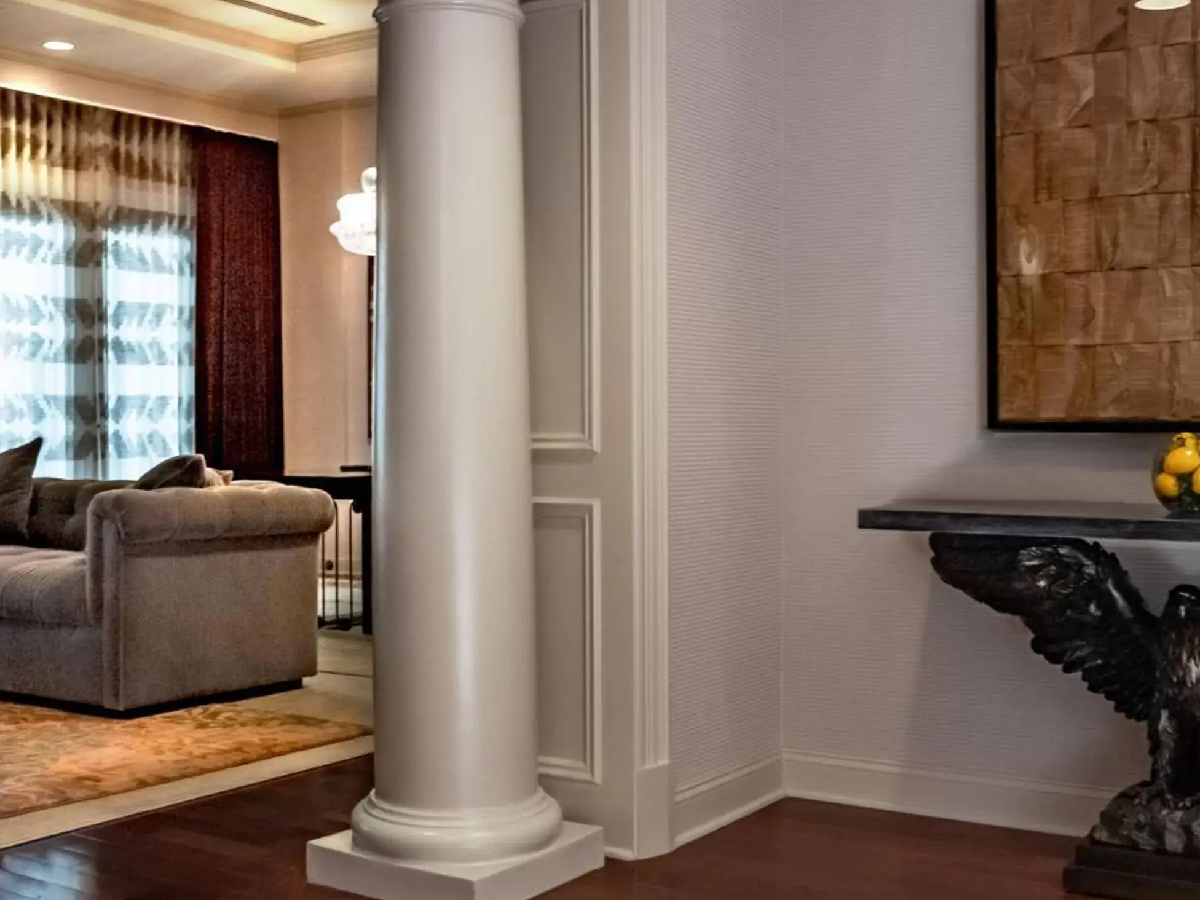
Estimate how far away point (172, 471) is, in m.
5.59
